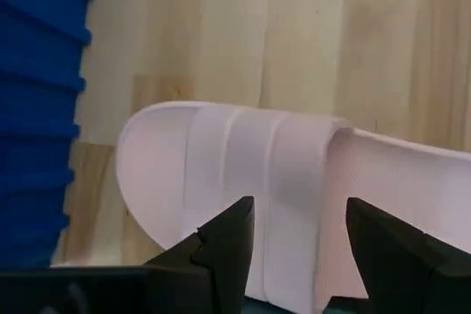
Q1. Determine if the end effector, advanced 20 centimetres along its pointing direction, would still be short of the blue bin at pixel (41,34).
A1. no

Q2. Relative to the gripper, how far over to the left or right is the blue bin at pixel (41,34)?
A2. 14.5 centimetres left.

